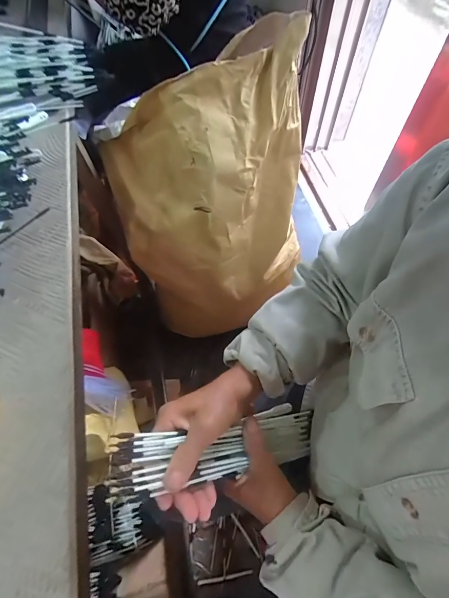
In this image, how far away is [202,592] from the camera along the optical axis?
2.769 feet

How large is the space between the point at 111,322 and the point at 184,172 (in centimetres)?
72.1

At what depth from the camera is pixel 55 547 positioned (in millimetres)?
264

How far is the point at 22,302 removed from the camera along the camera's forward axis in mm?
374

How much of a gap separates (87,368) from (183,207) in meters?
0.43

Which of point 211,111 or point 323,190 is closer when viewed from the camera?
point 211,111

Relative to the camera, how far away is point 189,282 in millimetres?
797

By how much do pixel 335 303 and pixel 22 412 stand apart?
1.108ft

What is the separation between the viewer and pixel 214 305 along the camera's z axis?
34.20 inches

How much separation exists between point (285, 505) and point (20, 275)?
1.296ft

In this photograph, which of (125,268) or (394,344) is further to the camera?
(125,268)

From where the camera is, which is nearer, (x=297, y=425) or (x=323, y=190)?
(x=297, y=425)

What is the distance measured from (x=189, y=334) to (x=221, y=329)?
0.474ft

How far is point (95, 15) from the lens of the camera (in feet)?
4.20

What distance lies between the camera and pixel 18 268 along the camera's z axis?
1.301ft

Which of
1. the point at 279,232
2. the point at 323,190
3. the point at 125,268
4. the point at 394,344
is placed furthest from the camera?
the point at 323,190

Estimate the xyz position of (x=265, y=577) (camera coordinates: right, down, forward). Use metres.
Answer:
(0.041, 0.279, 0.331)

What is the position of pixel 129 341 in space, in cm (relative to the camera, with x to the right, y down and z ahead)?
(-36.1, 16.1, 123.1)

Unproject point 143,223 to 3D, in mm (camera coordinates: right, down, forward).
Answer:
(-180, -168, 704)

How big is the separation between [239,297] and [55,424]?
23.99 inches

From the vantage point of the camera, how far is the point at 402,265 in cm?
21.1

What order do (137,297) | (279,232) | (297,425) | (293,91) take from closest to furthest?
(297,425)
(293,91)
(279,232)
(137,297)

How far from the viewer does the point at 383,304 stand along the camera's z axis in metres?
0.23
